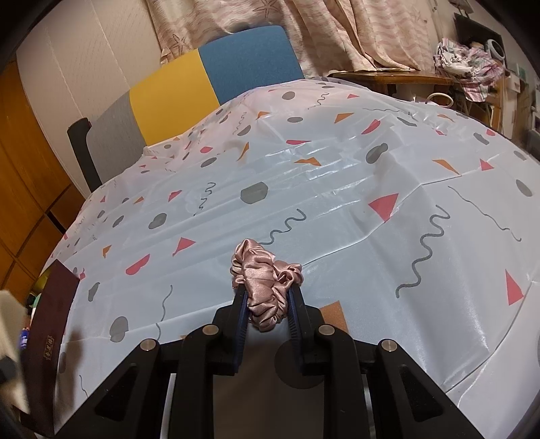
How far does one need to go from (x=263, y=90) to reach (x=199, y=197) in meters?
0.376

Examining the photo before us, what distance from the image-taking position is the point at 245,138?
33.2 cm

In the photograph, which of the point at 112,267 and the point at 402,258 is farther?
the point at 112,267

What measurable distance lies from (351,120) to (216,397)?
13.78 inches

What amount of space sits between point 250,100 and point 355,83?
1.677 ft

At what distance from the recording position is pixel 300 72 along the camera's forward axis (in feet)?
2.177

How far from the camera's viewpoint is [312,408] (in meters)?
0.075

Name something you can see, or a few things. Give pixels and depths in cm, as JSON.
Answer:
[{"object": "pink satin scrunchie", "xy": [265, 283], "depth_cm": 10.7}]

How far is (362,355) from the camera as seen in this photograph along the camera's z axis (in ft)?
0.215

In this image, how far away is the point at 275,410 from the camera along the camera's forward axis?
0.079 m

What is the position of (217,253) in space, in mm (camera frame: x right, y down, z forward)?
(-43, 15, 173)

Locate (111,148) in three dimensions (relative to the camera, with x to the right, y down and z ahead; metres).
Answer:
(-0.779, -0.433, 0.744)

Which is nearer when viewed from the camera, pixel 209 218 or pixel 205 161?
pixel 209 218

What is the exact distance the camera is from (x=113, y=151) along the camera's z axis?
0.753 m

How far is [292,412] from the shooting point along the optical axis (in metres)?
0.076

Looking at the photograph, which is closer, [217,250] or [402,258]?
[402,258]

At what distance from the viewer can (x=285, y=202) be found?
19.0cm

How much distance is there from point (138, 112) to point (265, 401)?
1.051 meters
